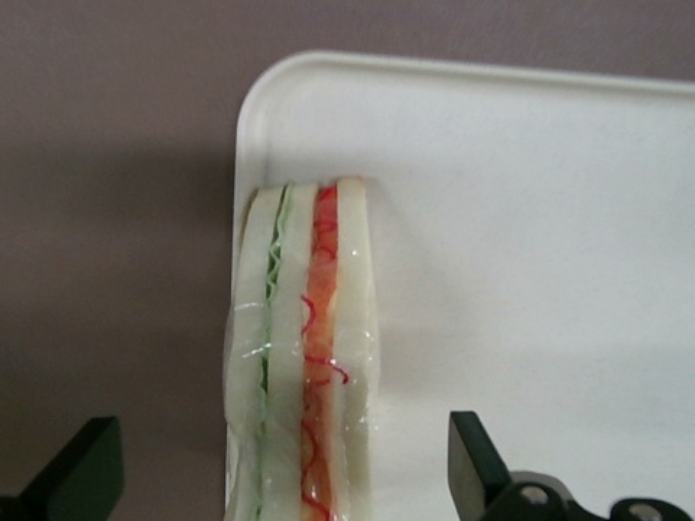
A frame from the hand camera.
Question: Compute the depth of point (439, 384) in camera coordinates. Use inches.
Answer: 10.2 inches

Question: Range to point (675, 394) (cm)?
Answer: 25.2 centimetres

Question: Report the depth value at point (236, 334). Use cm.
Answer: 19.3 centimetres

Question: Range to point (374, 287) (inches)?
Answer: 9.8 inches

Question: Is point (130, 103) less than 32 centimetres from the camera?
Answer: yes

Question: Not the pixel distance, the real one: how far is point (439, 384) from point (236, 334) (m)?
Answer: 0.109 metres

